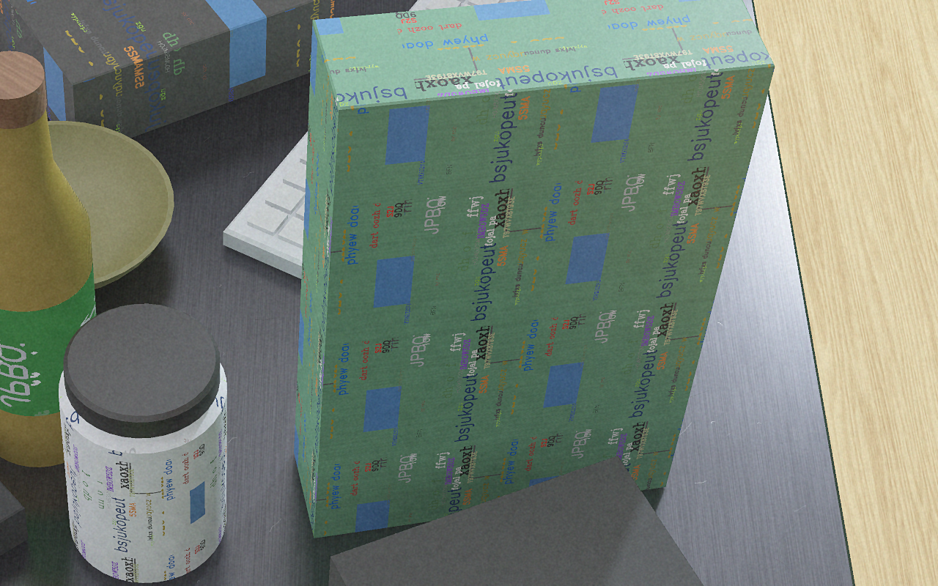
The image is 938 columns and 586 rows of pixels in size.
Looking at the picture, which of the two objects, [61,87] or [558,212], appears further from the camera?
[61,87]

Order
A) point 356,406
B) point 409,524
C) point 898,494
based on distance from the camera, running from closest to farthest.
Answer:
point 356,406 < point 409,524 < point 898,494

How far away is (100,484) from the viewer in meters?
0.940

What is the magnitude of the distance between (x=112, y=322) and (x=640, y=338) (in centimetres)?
23.8

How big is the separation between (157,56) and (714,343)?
343mm

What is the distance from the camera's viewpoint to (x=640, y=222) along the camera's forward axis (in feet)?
2.971

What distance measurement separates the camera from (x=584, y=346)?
0.961 metres

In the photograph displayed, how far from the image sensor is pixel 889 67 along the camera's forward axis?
2.581 meters

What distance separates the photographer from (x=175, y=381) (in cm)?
92.0

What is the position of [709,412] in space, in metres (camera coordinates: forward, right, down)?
(1.098, 0.125, 0.062)

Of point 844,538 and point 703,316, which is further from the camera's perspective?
point 844,538

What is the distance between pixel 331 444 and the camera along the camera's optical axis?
3.182 ft

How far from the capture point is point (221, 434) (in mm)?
950

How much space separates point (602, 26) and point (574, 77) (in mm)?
35

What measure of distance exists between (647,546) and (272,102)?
42.6 centimetres

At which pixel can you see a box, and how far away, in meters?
(511, 244), 0.896 meters

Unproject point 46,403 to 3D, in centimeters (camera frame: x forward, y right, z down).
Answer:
(100.2, -20.0, 5.3)

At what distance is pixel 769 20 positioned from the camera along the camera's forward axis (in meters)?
2.620
